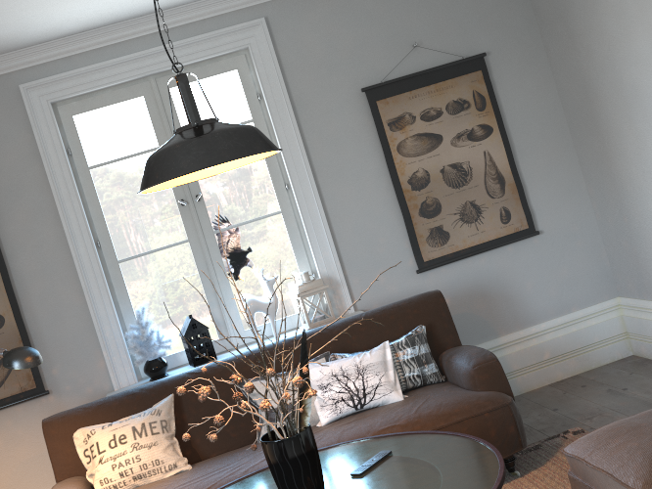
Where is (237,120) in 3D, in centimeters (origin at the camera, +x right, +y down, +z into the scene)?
(-52, -72, 502)

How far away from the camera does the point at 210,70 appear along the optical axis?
499 cm

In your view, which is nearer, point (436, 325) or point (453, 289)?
point (436, 325)

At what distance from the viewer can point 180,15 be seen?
16.0ft

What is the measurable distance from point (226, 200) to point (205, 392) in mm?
2330

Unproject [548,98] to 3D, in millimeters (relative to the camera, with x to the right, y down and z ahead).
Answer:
(1348, -888, 5307)

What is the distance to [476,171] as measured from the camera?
5.19 metres

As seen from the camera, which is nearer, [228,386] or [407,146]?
[228,386]

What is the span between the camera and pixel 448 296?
17.1 ft

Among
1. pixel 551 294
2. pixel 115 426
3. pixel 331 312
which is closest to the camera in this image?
pixel 115 426

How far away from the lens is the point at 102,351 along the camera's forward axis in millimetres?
4850

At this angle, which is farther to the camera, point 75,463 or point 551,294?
point 551,294

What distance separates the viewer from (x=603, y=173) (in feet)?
16.7

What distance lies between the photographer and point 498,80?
525 cm

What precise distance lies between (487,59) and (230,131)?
2.92 m

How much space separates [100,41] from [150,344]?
1.72m

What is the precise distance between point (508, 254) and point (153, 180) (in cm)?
305

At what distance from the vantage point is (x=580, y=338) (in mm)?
5300

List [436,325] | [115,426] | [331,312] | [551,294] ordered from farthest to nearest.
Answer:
[551,294]
[331,312]
[436,325]
[115,426]

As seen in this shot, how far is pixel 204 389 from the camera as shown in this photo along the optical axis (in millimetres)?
2811

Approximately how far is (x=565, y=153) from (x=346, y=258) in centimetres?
150

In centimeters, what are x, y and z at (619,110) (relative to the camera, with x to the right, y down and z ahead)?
(157, -72, 472)

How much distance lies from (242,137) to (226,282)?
238 centimetres
